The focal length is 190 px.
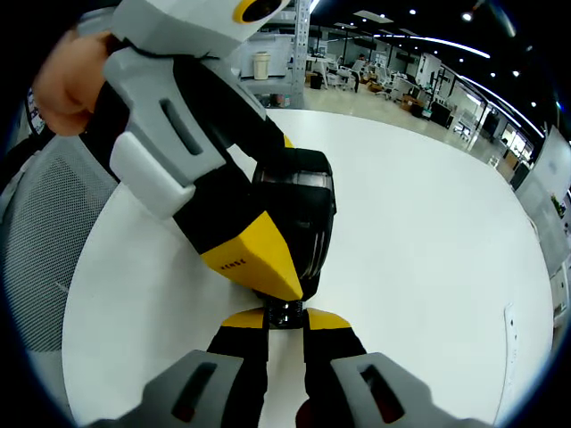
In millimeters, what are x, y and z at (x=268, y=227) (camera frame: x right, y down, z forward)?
(-8, 3, 73)

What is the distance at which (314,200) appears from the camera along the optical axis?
3.43 inches

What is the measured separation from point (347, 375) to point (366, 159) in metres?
0.27

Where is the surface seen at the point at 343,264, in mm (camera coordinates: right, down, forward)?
(46, 37, 152)

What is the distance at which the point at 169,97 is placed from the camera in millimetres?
46

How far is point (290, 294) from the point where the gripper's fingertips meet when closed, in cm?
4.8

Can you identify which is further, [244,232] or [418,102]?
[418,102]

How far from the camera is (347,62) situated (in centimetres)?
358.3

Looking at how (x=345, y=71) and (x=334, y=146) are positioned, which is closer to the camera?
(x=334, y=146)

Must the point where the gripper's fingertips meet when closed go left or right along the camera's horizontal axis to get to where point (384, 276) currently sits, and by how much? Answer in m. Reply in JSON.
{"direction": "right", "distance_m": 0.079}

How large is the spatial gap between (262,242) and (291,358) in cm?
9.5

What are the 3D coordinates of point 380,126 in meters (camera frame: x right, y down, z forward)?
(0.210, -0.217, 0.359)

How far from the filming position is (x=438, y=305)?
125 millimetres

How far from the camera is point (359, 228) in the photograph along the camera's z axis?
17.7 cm

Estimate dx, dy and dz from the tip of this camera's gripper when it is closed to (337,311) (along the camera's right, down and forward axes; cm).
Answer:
(3.2, 0.7, 0.2)

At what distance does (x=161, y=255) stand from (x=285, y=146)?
0.485 feet

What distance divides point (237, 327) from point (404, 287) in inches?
5.57

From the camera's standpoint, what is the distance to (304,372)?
0.10 m

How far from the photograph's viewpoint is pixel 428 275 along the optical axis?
5.69 inches

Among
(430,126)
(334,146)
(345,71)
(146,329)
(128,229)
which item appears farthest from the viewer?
(345,71)

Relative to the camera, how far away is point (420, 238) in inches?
6.77

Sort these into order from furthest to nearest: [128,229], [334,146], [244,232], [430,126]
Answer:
[430,126]
[334,146]
[128,229]
[244,232]

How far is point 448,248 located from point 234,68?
1054mm

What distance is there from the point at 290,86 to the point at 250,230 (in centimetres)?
84.4

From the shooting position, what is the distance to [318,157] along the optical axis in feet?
0.33

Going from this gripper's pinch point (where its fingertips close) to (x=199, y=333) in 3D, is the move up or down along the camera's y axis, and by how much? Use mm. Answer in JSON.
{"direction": "down", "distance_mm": 22}
